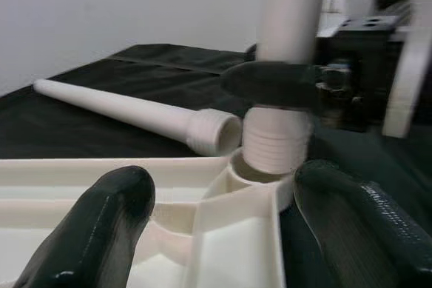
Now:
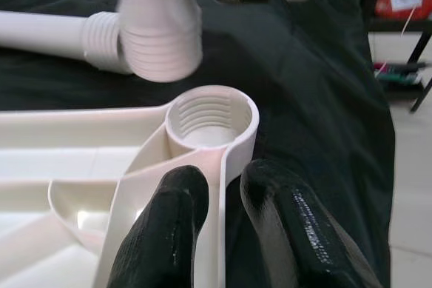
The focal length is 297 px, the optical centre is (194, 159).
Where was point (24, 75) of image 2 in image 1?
[135, 148]
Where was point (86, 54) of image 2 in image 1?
[188, 140]
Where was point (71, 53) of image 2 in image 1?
[176, 137]
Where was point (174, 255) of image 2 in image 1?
on the gripper
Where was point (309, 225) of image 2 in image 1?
on the gripper
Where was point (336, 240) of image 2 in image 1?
on the gripper
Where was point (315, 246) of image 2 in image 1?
on the gripper
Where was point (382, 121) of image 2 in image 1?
out of view
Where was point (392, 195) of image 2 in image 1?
out of view
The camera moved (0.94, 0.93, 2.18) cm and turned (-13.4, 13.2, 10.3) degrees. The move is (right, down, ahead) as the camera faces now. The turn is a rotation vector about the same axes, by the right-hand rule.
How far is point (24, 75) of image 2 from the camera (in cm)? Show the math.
In image 1: (135, 148)
Lens distortion: small
With the camera's turn undone = (135, 148) rotated by (13.4, -13.2, -10.3) degrees = (48, 92)
Disparity in x = 48 - 24 = 24 px
Pixels from centre = 48 - 194 = -146 px
Depth = (focal length · move right - pixels from centre · move ahead) / disparity = (297 · 0.94 - (-146) · 2.18) / 24 = (279.18 - (-318.28)) / 24 = 597.46 / 24 = 24.9 cm
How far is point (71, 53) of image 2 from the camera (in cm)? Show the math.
In image 1: (176, 137)
Lens distortion: small
With the camera's turn undone = (176, 137) rotated by (13.4, -13.2, -10.3) degrees = (92, 73)
Disparity in x = 92 - 71 = 21 px
Pixels from centre = 92 - 194 = -102 px
Depth = (focal length · move right - pixels from centre · move ahead) / disparity = (297 · 0.94 - (-102) · 2.18) / 21 = (279.18 - (-222.36)) / 21 = 501.54 / 21 = 23.9 cm
